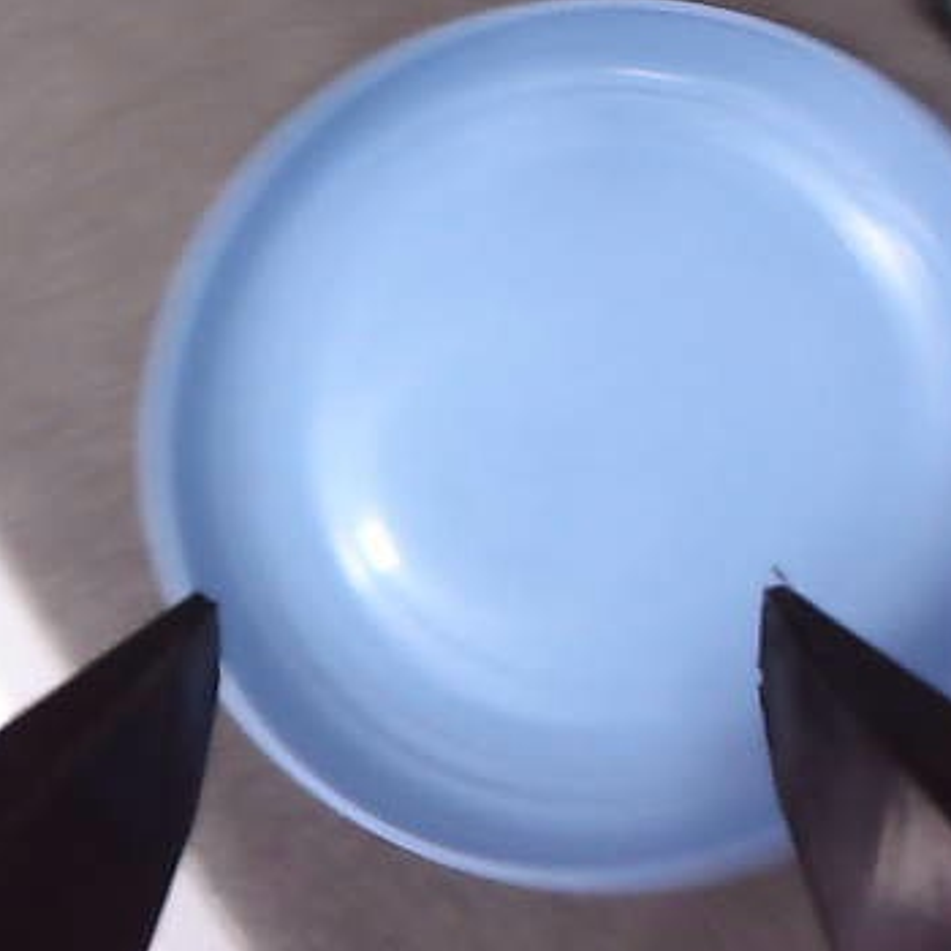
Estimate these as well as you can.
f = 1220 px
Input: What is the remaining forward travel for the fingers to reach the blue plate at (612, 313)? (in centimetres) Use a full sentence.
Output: Looking down the gripper's axis, the fingertips are behind the blue plate by 17.1 cm.
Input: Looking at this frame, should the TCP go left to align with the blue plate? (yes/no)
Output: no
